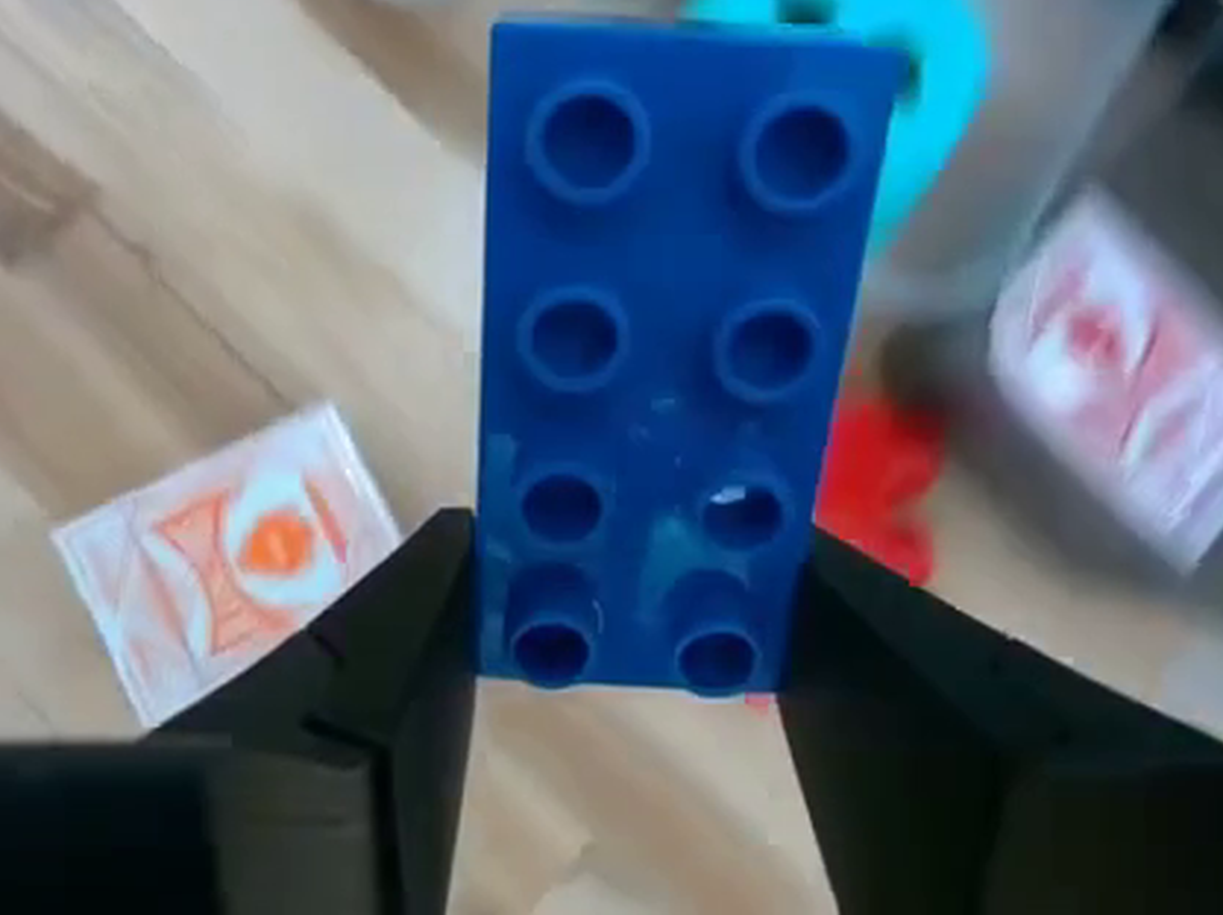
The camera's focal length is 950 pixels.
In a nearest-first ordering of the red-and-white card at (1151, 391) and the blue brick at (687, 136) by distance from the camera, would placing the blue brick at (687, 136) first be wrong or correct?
correct
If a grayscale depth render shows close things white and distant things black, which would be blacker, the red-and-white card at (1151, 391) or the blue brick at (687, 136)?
the red-and-white card
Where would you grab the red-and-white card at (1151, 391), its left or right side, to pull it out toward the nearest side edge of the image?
right
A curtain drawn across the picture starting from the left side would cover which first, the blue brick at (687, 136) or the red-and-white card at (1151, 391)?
the blue brick
